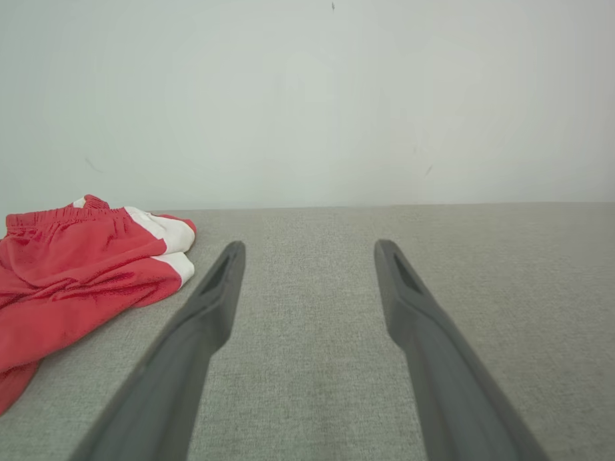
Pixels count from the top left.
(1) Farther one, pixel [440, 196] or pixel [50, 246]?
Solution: pixel [440, 196]
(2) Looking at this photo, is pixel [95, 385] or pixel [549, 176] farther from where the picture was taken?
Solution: pixel [549, 176]
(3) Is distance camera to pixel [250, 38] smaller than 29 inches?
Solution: yep
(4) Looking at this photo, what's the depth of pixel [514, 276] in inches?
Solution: 11
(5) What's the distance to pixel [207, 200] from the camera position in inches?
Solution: 23
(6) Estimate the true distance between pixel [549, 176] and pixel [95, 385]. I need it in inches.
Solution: 29
